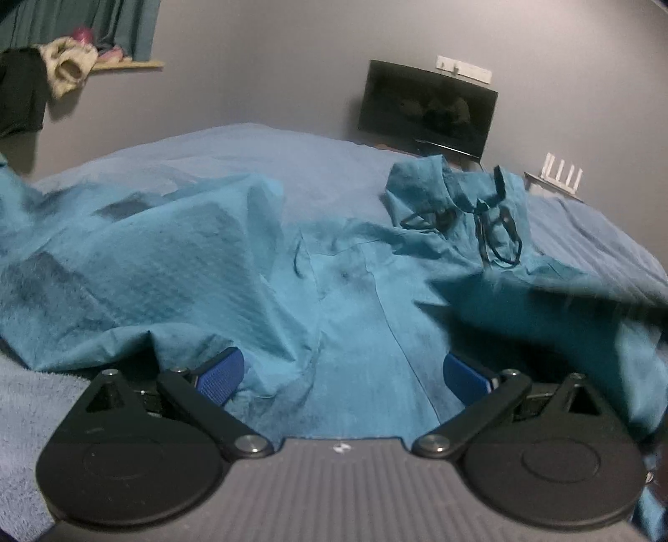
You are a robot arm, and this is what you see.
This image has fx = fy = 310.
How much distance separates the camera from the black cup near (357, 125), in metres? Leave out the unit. not in the image
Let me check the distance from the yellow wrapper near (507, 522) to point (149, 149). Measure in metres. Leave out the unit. yellow wrapper not found
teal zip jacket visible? yes
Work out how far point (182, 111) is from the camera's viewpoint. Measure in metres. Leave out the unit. 1.81
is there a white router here yes
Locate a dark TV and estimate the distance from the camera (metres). (426, 109), 1.75m
